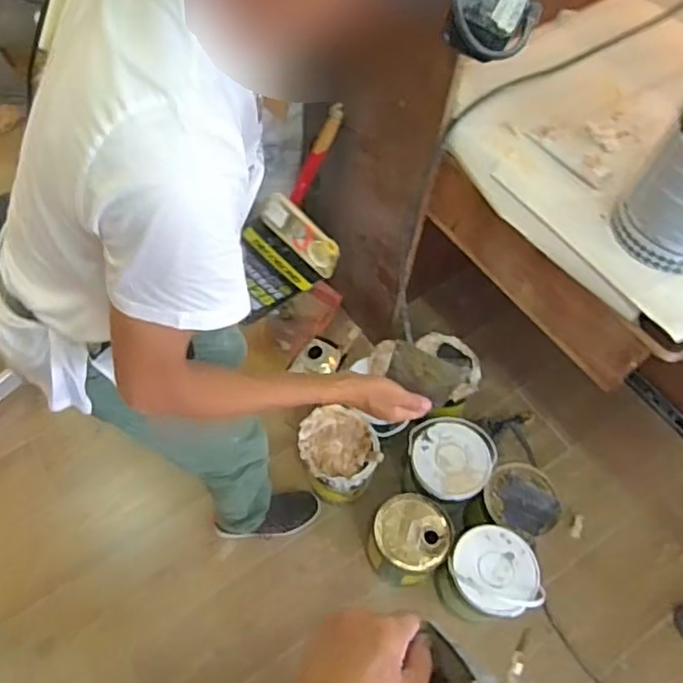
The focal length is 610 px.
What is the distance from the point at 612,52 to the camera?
116.8cm

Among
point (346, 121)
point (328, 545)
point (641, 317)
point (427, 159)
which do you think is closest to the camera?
point (641, 317)

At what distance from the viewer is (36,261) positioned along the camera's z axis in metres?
0.646

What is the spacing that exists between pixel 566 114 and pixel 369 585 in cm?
108.9

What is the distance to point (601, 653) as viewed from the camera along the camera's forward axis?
1.462 m

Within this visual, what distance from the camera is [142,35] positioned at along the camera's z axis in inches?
18.30

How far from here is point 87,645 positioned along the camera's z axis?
1383 mm

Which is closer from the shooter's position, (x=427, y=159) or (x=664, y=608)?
(x=427, y=159)

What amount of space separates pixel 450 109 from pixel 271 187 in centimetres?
67.6

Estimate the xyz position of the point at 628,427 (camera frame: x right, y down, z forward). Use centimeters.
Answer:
(73.0, 22.3, 167.0)

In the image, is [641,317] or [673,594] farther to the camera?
[673,594]

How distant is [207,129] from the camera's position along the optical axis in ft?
1.568

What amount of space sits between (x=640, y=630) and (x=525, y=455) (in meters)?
0.453

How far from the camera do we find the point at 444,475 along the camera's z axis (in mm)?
1391

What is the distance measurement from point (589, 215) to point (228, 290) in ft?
2.207

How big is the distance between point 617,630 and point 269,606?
2.621ft

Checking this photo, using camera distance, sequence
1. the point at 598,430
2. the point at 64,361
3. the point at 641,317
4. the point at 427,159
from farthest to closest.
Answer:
the point at 598,430 → the point at 427,159 → the point at 641,317 → the point at 64,361

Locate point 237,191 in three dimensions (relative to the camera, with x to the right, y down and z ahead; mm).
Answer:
(-91, -129, 517)

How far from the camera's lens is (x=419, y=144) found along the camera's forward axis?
116.4 centimetres

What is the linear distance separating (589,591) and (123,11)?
1.531 meters

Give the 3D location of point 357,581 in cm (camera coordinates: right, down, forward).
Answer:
(3.3, 57.6, 148.3)

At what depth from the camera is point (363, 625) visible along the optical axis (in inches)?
16.47

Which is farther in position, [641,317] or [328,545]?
[328,545]
